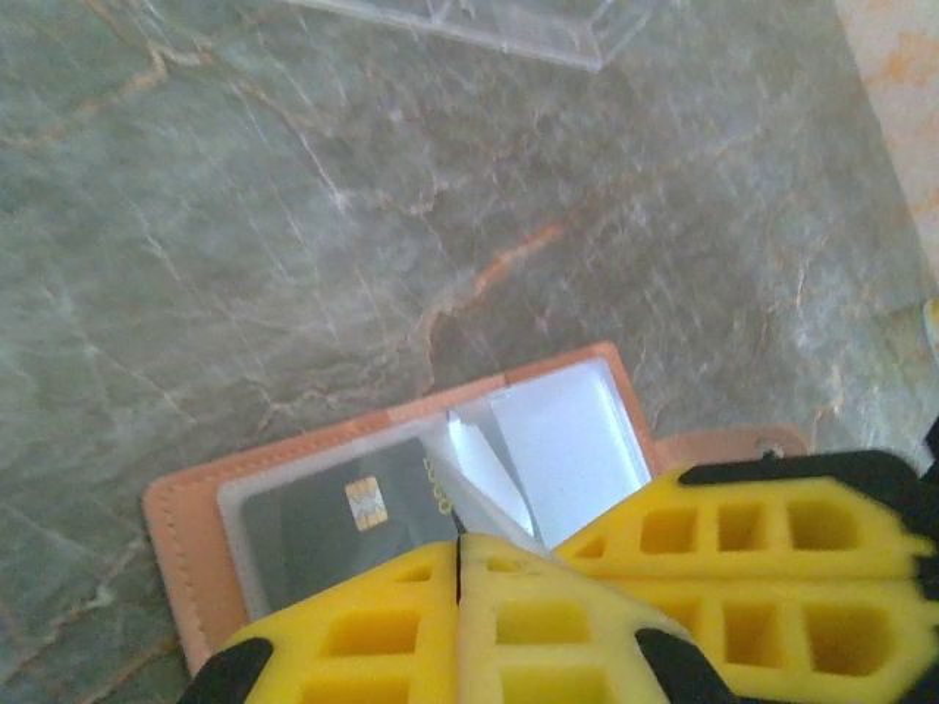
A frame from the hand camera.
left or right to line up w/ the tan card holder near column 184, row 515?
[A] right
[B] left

B

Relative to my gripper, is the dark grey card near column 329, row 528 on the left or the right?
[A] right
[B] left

B

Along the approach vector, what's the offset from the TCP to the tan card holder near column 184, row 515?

22 mm.

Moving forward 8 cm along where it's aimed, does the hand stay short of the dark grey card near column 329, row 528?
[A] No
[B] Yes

A

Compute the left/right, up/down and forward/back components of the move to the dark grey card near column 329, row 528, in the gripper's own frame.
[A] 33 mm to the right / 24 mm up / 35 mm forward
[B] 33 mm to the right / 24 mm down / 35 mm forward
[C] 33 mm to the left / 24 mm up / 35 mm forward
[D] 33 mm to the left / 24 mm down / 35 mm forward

D

